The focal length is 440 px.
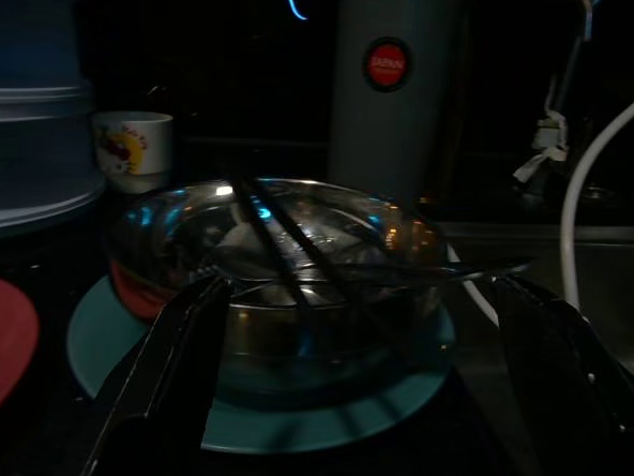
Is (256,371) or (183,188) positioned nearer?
(256,371)

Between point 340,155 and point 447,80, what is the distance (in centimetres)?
13.4

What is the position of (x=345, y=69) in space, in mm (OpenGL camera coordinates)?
(28, 167, -432)

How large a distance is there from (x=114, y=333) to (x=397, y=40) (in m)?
0.339

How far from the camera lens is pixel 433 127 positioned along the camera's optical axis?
45.5cm

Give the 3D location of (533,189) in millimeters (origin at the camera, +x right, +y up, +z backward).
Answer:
(299, 67, -592)

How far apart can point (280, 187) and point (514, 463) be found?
0.679ft

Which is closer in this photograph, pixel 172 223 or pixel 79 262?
pixel 172 223

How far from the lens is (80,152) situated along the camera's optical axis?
1.656 feet

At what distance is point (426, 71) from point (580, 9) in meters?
0.133

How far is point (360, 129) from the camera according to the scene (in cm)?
44.3

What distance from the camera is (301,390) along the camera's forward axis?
18.7 centimetres

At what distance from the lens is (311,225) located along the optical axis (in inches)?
10.86

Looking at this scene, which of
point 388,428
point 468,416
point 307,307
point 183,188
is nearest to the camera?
point 307,307

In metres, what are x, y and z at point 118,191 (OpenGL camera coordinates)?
(-0.225, 0.053, -0.501)

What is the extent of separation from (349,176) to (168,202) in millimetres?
251

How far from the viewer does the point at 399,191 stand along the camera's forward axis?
0.473 m

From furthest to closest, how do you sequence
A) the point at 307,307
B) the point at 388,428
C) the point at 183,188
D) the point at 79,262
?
the point at 79,262
the point at 183,188
the point at 388,428
the point at 307,307

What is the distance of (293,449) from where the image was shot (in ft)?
0.564

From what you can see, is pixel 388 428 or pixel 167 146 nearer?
pixel 388 428

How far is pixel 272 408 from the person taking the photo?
194 mm

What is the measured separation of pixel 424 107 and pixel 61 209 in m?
0.357

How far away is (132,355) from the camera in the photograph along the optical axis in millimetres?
76
